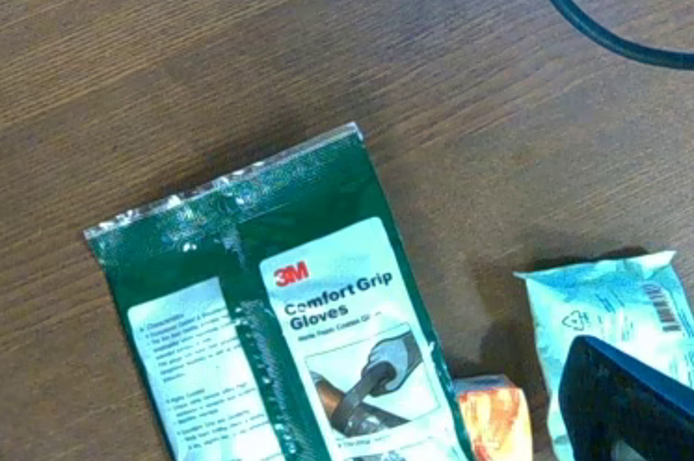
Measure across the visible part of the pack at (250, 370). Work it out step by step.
True size ≈ 13.2 cm
Edges: (154, 407), (422, 306)
Size in pixels = √((422 - 154)² + (407 - 306)²) = 286 px
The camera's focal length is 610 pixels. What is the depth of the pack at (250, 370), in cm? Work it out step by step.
Depth = focal length · true size / size in pixels = 610 · 13.2 / 286 = 28.2 cm
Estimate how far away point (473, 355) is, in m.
0.297
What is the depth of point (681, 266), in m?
0.303
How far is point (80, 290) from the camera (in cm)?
30.1
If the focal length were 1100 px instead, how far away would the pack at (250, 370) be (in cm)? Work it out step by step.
Depth = focal length · true size / size in pixels = 1100 · 13.2 / 286 = 50.8 cm
